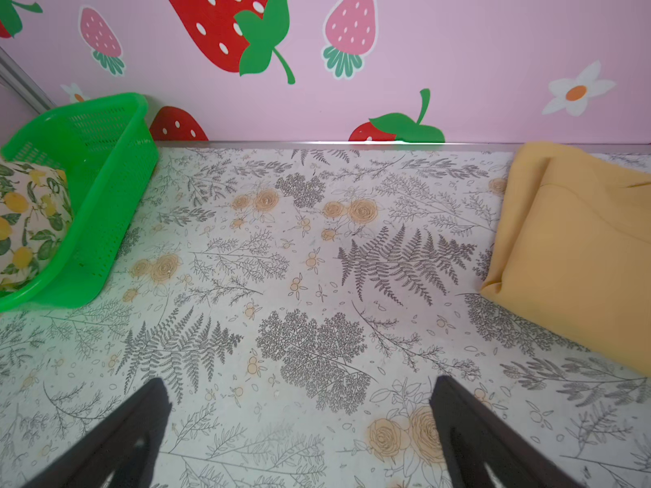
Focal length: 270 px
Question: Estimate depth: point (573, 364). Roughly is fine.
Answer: 27 cm

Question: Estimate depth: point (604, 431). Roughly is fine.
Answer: 24 cm

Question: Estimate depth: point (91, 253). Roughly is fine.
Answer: 34 cm

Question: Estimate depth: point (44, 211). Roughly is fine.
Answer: 29 cm

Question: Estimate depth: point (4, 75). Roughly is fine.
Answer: 47 cm

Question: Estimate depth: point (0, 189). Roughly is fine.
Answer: 25 cm

